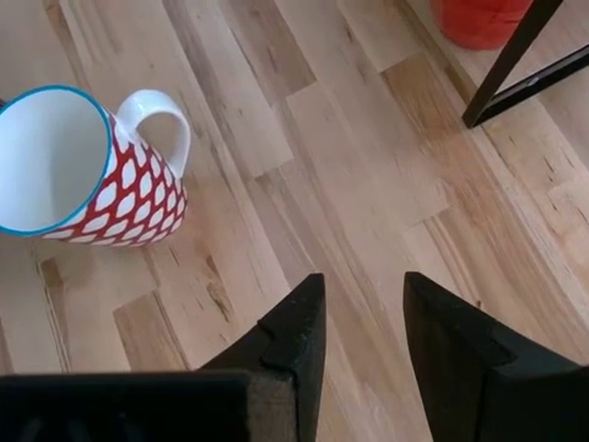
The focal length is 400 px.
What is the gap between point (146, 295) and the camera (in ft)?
1.018

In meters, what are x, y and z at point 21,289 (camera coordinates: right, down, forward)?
(-0.216, 0.054, 0.335)

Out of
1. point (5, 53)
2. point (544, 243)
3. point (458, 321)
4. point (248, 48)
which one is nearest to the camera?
point (458, 321)

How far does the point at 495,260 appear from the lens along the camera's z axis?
10.17 inches

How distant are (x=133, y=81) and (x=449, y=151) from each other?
27.0 centimetres

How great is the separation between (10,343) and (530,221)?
0.399 m

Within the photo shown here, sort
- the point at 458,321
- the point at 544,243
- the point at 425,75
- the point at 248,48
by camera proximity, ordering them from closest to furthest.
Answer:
the point at 458,321, the point at 544,243, the point at 425,75, the point at 248,48

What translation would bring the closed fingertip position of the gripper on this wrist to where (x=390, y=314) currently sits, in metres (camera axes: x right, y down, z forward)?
(0.046, 0.045, 0.160)

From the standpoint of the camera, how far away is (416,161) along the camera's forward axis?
284mm

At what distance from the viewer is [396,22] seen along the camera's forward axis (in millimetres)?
310

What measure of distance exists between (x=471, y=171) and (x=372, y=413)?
18.0 centimetres

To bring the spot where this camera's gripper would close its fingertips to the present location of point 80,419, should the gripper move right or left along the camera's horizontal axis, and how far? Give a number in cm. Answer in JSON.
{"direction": "left", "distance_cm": 4.0}

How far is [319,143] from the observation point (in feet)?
0.998

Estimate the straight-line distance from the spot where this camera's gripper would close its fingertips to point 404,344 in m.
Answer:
0.175

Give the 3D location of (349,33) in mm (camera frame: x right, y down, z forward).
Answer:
(45, -151, 318)

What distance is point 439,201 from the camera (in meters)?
0.275

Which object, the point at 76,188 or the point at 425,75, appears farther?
the point at 425,75

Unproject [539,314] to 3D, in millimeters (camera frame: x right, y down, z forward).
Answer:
(161, 62, 246)

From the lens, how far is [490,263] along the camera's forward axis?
0.259m

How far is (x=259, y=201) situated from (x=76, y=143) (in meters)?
0.123

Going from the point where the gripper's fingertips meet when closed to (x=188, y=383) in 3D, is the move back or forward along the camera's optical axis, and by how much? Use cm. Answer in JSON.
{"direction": "back", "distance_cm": 7.2}

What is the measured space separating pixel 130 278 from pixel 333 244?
6.23 inches

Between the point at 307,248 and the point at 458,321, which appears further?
the point at 307,248

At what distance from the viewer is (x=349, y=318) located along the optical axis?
0.273 m

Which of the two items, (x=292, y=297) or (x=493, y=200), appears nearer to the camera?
(x=292, y=297)

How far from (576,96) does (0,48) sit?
0.496 meters

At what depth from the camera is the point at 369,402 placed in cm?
25.9
